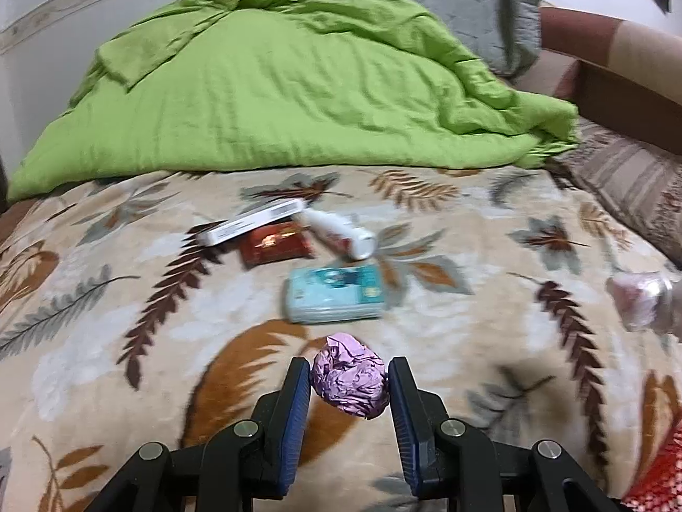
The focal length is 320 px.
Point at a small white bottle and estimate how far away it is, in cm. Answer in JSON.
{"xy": [347, 238], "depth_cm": 31.5}
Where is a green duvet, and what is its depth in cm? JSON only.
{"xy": [335, 73], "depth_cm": 54.4}
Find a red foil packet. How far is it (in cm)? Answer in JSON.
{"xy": [271, 243], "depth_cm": 29.9}
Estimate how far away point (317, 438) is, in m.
0.177
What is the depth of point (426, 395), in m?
0.097
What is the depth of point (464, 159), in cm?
55.8
